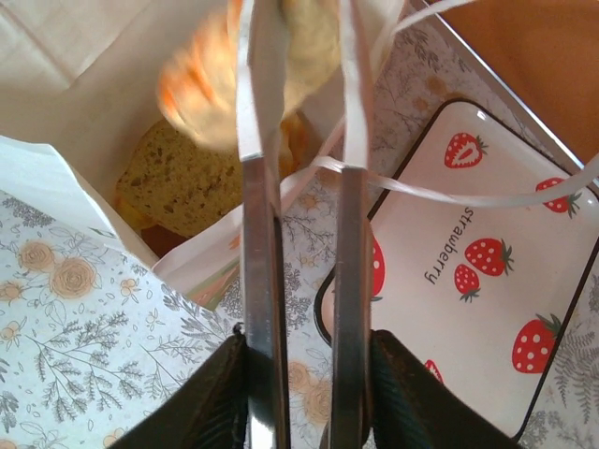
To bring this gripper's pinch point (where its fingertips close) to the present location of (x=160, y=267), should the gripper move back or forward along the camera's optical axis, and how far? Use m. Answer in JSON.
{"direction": "forward", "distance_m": 0.024}

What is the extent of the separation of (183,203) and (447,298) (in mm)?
312

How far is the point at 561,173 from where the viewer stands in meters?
0.481

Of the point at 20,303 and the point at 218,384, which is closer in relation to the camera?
the point at 218,384

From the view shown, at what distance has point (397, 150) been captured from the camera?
0.448 m

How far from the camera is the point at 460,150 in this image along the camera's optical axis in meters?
0.459

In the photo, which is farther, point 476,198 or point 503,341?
point 476,198

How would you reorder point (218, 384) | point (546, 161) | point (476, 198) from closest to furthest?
point (218, 384)
point (476, 198)
point (546, 161)

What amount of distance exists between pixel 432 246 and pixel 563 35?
0.304 metres

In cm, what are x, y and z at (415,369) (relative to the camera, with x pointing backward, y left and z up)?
(-6.9, -2.2, -2.7)

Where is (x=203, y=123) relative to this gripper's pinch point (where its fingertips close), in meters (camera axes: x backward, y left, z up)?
(-0.096, 0.053, 0.087)

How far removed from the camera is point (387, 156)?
1.456ft

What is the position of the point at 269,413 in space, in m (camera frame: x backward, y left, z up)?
(-0.080, 0.007, -0.041)

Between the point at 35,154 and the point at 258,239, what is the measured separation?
0.295ft

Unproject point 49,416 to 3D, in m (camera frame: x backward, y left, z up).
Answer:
(-0.325, 0.227, -0.170)

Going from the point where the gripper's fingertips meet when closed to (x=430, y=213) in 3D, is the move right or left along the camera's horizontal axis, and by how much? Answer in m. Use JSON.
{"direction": "right", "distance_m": 0.152}

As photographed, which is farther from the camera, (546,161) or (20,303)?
(546,161)

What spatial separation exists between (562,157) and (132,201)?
21.51 inches

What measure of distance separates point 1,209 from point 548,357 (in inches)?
24.00

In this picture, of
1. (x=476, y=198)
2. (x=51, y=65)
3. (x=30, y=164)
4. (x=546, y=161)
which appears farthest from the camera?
(x=546, y=161)

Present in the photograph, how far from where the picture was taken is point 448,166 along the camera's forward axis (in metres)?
0.451

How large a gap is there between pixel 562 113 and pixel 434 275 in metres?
0.305

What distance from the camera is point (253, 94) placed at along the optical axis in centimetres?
10.2

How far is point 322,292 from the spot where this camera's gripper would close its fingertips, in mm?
289

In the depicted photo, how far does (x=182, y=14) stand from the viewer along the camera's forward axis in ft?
0.740

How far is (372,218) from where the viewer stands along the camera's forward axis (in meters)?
0.418

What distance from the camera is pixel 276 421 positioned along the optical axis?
0.080 m
